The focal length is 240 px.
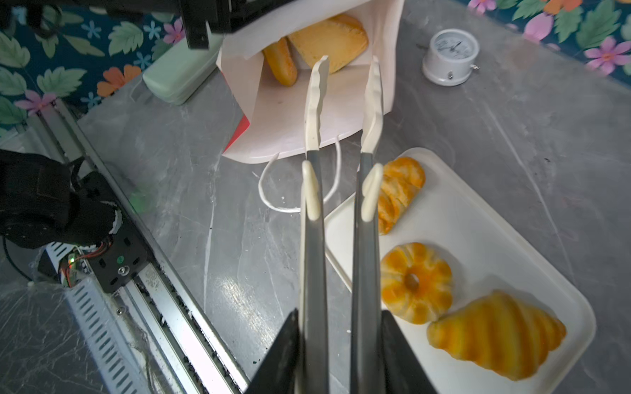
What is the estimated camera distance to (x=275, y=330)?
12.90 inches

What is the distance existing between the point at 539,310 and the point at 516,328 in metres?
0.047

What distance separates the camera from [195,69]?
1.537ft

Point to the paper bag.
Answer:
[277,129]

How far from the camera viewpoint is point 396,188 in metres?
0.311

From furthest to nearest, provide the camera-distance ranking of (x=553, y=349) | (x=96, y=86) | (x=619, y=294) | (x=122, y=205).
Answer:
(x=96, y=86)
(x=122, y=205)
(x=619, y=294)
(x=553, y=349)

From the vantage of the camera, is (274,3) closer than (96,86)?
Yes

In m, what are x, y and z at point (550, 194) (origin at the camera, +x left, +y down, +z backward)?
(-0.345, -0.002, -0.317)

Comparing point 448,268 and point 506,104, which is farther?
point 506,104

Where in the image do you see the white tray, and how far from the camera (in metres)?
[498,239], 0.309 metres

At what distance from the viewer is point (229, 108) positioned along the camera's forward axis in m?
0.462

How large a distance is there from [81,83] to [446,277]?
76.7cm

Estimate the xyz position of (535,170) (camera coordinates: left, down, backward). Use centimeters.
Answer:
(-33.7, -3.7, -33.1)

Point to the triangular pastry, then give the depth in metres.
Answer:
[332,42], 0.344 metres

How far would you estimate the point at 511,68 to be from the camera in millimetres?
393

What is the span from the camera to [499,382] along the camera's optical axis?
10.38 inches

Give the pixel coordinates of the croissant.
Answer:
[498,336]

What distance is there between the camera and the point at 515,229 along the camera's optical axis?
0.313 m

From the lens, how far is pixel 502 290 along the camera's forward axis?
0.290 metres

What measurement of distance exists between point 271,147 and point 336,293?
201mm

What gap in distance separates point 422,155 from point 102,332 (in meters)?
0.511
